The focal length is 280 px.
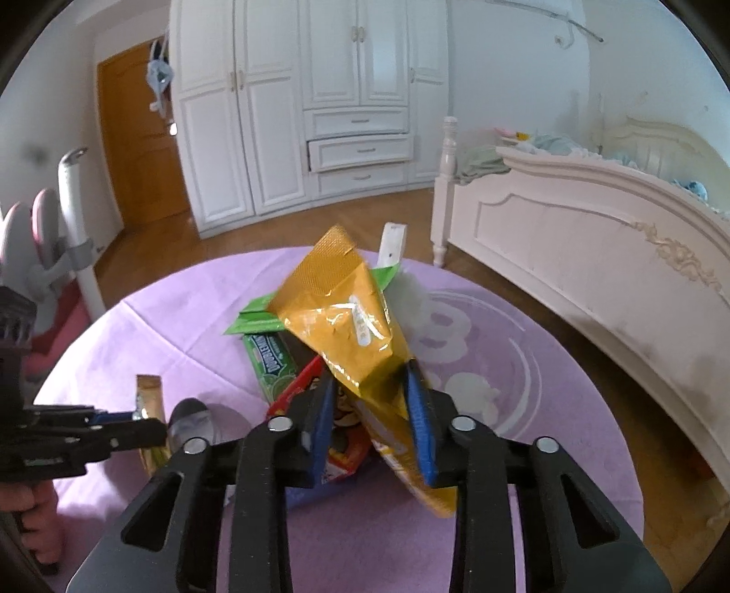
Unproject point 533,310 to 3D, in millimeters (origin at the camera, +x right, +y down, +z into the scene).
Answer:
(708, 24, 1055)

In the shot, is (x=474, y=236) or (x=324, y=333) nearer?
(x=324, y=333)

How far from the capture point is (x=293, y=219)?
189.5cm

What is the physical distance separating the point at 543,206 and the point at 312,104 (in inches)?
65.49

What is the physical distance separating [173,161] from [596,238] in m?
3.411

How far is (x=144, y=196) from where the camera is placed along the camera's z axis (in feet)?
7.238

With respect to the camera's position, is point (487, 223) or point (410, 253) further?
point (410, 253)

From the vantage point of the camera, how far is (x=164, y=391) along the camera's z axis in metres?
0.181

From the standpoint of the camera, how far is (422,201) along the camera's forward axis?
211.4cm

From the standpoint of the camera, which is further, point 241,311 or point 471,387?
point 241,311

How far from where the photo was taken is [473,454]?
0.064 m

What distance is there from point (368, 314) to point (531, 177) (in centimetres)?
93.0

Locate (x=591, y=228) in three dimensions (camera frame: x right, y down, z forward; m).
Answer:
(0.670, -0.225, 0.620)

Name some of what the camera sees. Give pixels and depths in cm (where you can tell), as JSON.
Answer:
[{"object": "pink chair", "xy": [27, 255]}, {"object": "wooden door", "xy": [136, 136]}, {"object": "yellow snack bag", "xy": [342, 319], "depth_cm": 11.5}]

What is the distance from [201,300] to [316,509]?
239mm

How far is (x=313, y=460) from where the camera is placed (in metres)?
0.069

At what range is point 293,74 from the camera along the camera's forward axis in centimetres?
139.2

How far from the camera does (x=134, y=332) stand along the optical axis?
0.228 m
